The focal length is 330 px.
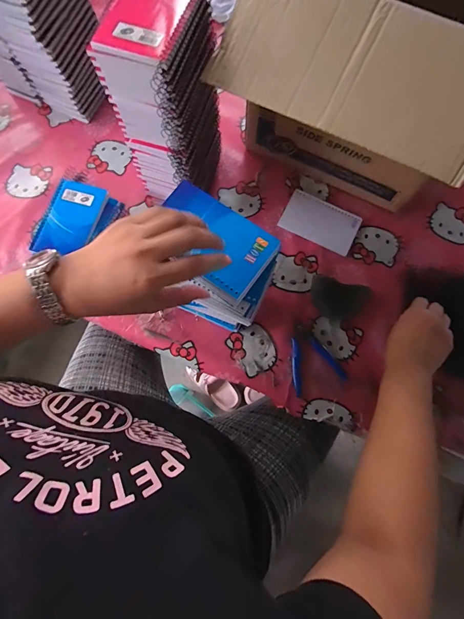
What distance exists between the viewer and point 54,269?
285mm

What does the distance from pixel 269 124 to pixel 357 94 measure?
0.249 metres

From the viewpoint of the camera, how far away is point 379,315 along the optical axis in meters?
0.549

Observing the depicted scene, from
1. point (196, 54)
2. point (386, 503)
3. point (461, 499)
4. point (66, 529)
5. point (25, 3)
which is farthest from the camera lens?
point (461, 499)

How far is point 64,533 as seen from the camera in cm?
19.7

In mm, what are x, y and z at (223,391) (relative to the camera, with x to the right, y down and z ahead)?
(-30, 287, 1165)

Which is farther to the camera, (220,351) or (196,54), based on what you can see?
(220,351)

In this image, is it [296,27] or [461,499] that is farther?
[461,499]

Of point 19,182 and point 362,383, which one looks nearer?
point 362,383

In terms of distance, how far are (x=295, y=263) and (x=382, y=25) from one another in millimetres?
321

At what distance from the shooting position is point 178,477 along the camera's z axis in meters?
0.252

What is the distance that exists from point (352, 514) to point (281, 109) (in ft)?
1.393

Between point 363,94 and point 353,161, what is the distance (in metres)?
0.209

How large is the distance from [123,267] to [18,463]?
0.520 ft

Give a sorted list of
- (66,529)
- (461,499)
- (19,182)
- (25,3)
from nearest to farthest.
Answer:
(66,529) → (25,3) → (19,182) → (461,499)

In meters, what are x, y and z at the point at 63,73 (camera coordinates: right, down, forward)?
(-0.284, -0.397, 0.558)

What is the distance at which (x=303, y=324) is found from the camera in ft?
1.809

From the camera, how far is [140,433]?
0.931 feet

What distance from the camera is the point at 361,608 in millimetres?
228

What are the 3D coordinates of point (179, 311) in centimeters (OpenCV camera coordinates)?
(-8.7, 0.3, 54.8)

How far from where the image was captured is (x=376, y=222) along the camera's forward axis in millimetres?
594

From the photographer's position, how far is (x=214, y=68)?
0.368m

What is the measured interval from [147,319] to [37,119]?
467 mm
